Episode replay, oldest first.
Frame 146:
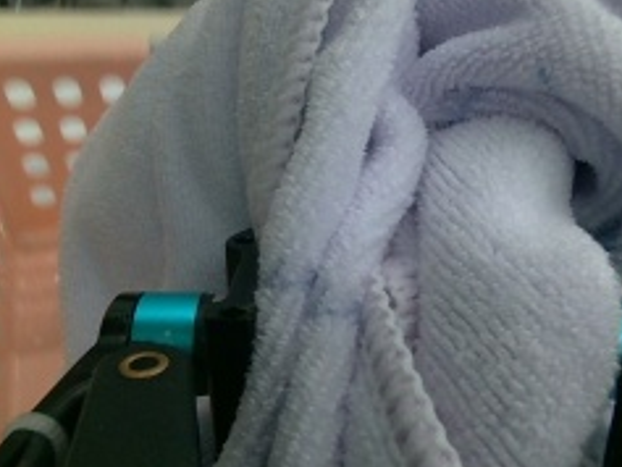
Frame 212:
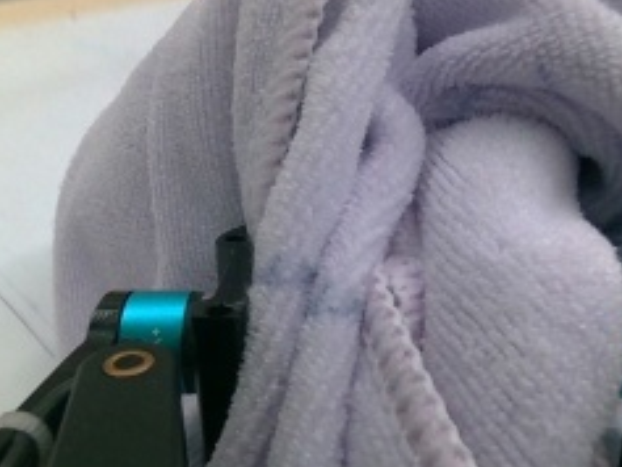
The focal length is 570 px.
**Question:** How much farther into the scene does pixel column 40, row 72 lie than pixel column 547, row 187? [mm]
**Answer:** 205

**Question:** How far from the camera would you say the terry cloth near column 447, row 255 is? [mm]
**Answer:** 71

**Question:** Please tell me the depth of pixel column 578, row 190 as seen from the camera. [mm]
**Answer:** 84

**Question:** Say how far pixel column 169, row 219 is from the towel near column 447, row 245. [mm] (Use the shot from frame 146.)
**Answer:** 56

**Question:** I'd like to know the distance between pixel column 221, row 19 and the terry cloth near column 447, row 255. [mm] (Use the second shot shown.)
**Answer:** 53

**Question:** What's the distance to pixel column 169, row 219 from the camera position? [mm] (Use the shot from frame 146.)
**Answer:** 106

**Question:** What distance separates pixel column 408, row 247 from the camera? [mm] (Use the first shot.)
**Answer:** 75

